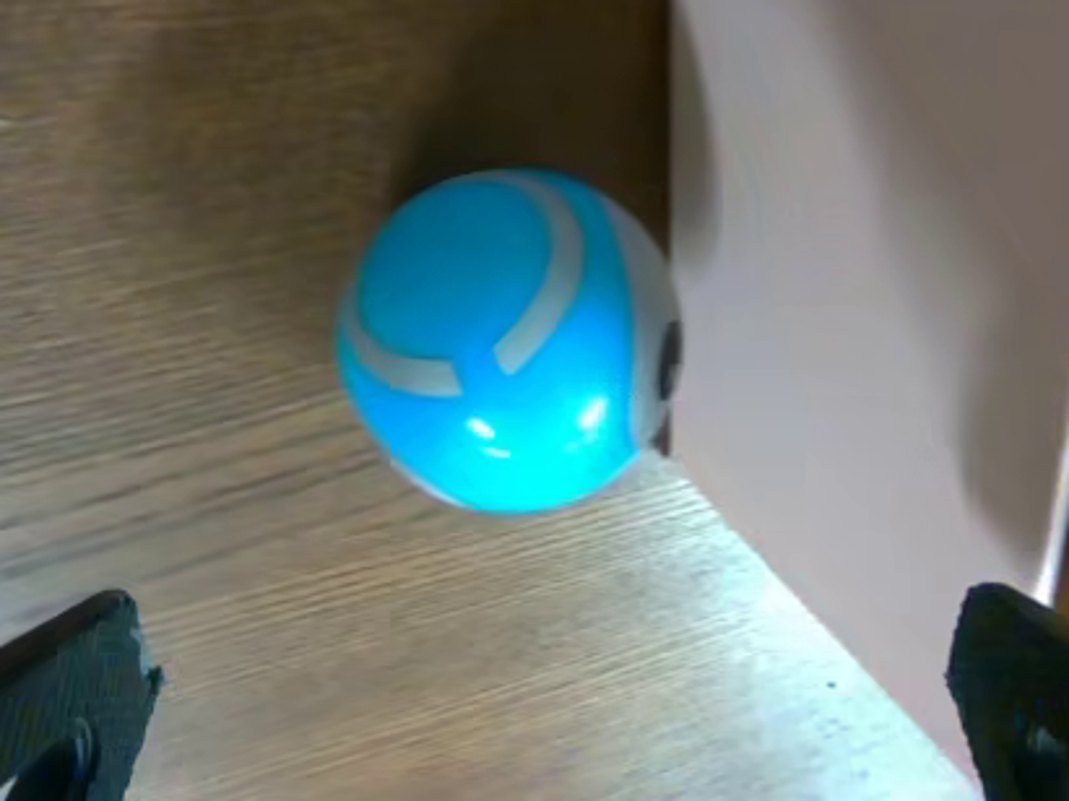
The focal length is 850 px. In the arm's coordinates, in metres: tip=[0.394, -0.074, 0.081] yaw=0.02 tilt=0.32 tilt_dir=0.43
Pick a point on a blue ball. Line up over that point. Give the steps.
Blue ball: at (508, 318)
Going straight down, the gripper lands at: (476, 472)
Error right in the picture ≈ 0.005 m
Error up in the picture ≈ 0.024 m
Picture right, in the arm's axes = (cos(yaw), sin(yaw)) = (cos(0.02), sin(0.02)) = (1.000, 0.020)
Picture up, in the arm's axes = (-sin(yaw), cos(yaw)) = (-0.020, 1.000)
Move = error right * picture right + error up * picture up = 0.005 * (1.000, 0.020) + 0.024 * (-0.020, 1.000) = (0.005, 0.024) m
New position = tip + move = (0.394, -0.074) + (0.005, 0.024) = (0.399, -0.050) m
Length of the move = sqrt(0.005^2 + 0.024^2) = 0.025 m
Already lined up (within 0.02 m)? 0.025 >= 0.02, so no
